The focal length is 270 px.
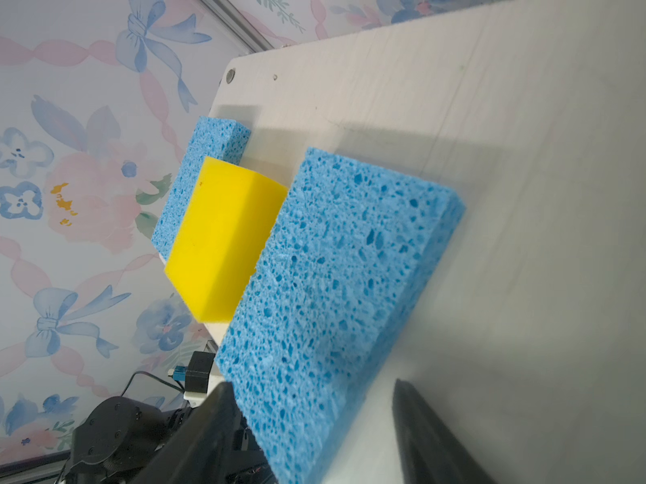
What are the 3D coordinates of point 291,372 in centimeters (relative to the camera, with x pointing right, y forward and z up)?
(-1.3, 11.0, -5.0)

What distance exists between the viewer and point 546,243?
8.4cm

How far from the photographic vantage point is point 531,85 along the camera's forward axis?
3.76 inches

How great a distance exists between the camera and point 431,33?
125 mm

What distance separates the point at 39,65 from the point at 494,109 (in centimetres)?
63.8

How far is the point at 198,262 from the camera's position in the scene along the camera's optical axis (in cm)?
16.3

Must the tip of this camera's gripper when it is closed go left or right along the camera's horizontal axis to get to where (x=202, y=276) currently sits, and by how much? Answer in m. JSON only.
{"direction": "left", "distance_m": 0.067}

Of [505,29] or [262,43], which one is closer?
[505,29]

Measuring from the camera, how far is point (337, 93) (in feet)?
0.510

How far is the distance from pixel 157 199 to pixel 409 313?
634 mm

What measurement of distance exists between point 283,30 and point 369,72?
0.558 m

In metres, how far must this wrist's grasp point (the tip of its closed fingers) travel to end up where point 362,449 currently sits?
0.036

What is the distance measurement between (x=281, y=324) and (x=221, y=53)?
26.81 inches

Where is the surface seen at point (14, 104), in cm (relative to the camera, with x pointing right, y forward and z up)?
(-48.0, 40.3, 20.1)

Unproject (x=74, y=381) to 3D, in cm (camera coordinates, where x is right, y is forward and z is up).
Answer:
(-54.8, 57.7, -29.0)

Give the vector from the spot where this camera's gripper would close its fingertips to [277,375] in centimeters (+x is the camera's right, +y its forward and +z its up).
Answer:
(-1.5, 2.0, -0.3)

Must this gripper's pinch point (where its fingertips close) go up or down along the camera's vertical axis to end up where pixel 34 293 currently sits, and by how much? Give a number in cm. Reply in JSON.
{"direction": "down", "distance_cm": 3.8}

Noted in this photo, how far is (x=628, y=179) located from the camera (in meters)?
0.076

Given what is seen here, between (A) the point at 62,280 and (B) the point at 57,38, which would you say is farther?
(A) the point at 62,280

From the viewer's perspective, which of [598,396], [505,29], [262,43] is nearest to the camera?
[598,396]

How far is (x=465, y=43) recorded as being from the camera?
0.114 metres

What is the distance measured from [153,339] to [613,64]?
831mm

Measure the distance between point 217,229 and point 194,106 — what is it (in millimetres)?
560

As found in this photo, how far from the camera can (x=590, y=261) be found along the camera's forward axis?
0.078 metres

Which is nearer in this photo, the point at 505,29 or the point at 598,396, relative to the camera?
the point at 598,396

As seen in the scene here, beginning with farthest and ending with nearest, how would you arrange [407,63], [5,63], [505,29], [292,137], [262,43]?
[262,43]
[5,63]
[292,137]
[407,63]
[505,29]

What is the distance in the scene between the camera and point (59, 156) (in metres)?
0.455
